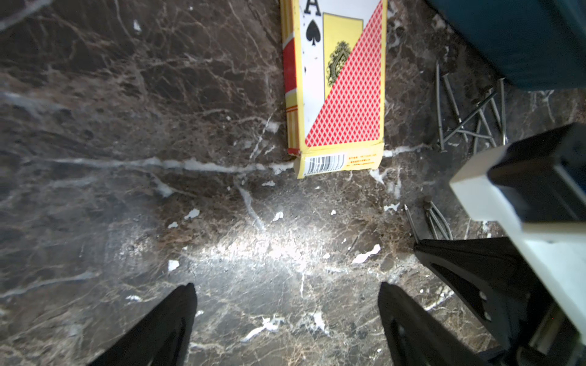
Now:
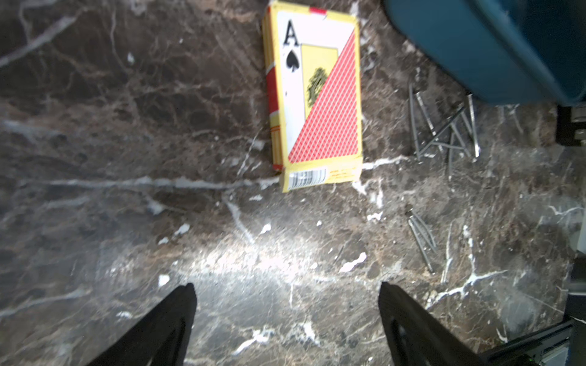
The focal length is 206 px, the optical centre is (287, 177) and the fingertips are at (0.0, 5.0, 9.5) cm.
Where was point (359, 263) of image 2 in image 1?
[373, 254]
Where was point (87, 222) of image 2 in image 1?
[95, 203]
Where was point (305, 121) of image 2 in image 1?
[325, 102]
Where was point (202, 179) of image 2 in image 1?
[213, 162]
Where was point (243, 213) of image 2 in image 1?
[255, 199]
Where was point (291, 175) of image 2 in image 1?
[308, 160]
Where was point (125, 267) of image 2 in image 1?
[134, 251]
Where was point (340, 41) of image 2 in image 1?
[366, 13]
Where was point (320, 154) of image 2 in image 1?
[339, 138]
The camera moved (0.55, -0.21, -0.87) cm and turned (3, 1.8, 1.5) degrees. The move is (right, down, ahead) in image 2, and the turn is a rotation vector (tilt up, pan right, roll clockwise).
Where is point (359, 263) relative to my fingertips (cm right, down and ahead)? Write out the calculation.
Match in image 1: (373, 254)
Lens distortion: small
With the camera's turn undone = (373, 254) rotated by (-3, -1.8, -1.5) degrees = (369, 263)
Shift in x = 369 − 359 = 10 px
Pixels from centre = 369 − 287 = 82 px
Depth = (focal length × move right − pixels from centre × move ahead) ÷ shift = (206 × 0.55 − 82 × (-0.87)) ÷ 10 = (113.3 − (-71.34)) ÷ 10 = 184.64 ÷ 10 = 18.5 cm
Right of the camera ≈ 6.4 cm
Down from the camera ≈ 7.2 cm
Offset = (right, down, depth) − fingertips = (6.4, 7.2, 18.5) − (0.0, 5.0, 9.5) = (6.4, 2.2, 9.0) cm
Is that point where the fingertips would close? no
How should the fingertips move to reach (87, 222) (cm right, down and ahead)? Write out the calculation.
Match in image 1: (95, 203)
Lens distortion: small
With the camera's turn undone = (95, 203) rotated by (-3, -1.8, -1.5) degrees = (82, 220)
Shift in x = 82 − 87 = -5 px, too small to triangulate
Depth by eye ≈ 10.8 cm
Right of the camera ≈ -10.5 cm
Down from the camera ≈ 2.2 cm
Offset = (right, down, depth) − fingertips = (-10.5, 2.2, 10.8) − (0.0, 5.0, 9.5) = (-10.5, -2.8, 1.3) cm
Is that point where the fingertips would close? no
